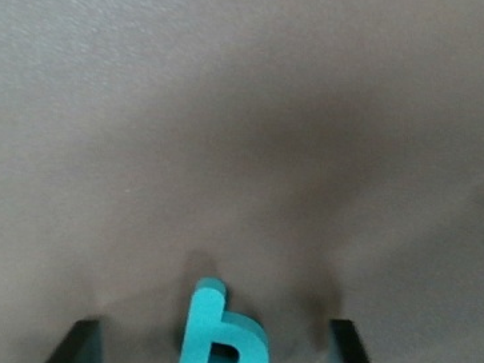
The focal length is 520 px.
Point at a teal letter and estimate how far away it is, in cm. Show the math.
Pixel: (226, 346)
Edges: (185, 329), (267, 345)
Size in the image = √((267 - 185)² + (345 - 329)²) = 84 px
Actual size ≈ 2.4 cm
Depth = focal length · actual size / size in the image = 520 · 2.4 / 84 = 14.9 cm
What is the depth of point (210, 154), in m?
0.145
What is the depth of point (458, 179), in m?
0.147
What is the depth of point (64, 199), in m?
0.147
